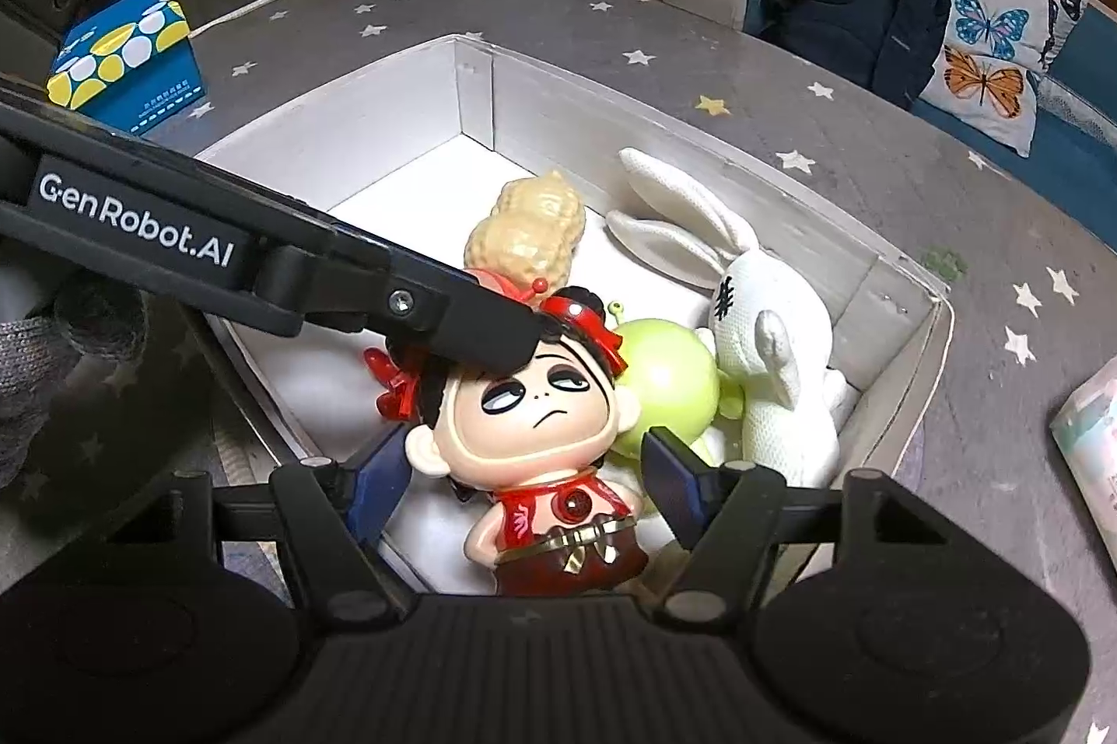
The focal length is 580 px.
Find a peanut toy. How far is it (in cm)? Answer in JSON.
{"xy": [525, 233], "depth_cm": 23.3}
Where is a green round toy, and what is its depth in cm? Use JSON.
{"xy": [661, 381], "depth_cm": 17.8}
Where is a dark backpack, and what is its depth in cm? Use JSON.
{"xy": [859, 0], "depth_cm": 90.5}
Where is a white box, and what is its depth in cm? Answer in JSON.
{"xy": [906, 319], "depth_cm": 18.6}
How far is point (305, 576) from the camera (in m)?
0.061
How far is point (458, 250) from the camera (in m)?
0.284
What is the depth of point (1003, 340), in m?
0.236
